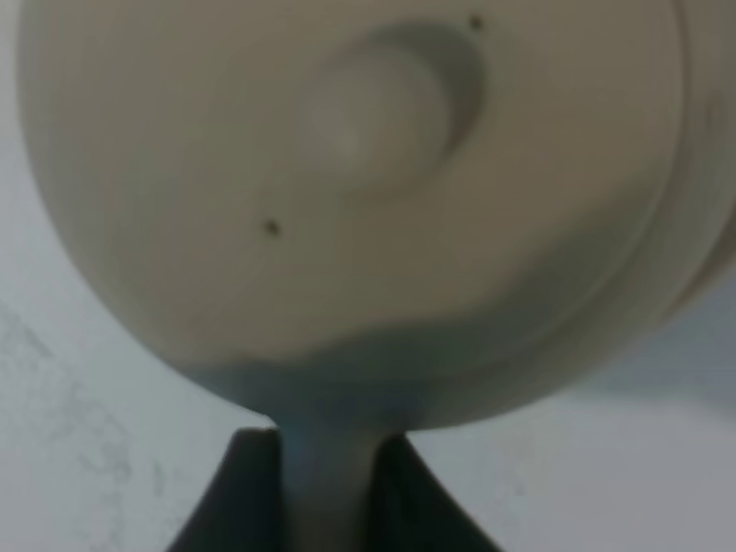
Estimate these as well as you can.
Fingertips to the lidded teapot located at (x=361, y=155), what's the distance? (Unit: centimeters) 4.5 cm away.
